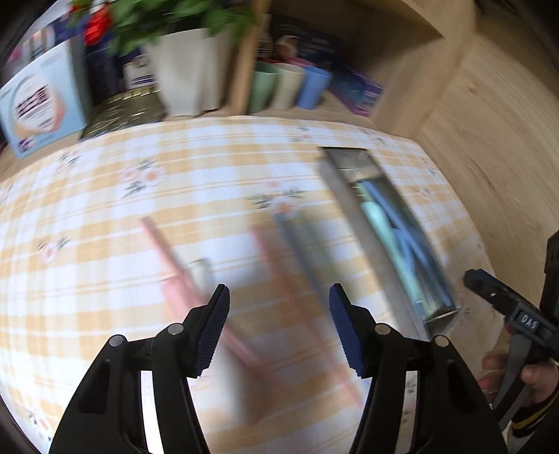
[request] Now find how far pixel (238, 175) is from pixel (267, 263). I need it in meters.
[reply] My estimate is 0.123 meters.
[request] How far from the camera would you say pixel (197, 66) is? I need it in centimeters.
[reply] 25.3 centimeters, roughly.
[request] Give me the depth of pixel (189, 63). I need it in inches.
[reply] Approximately 9.5 inches.
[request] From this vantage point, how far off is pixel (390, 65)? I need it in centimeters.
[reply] Its depth is about 40.1 centimeters.
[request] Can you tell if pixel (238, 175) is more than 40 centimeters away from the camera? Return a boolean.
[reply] False
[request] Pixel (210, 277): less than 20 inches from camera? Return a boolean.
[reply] True
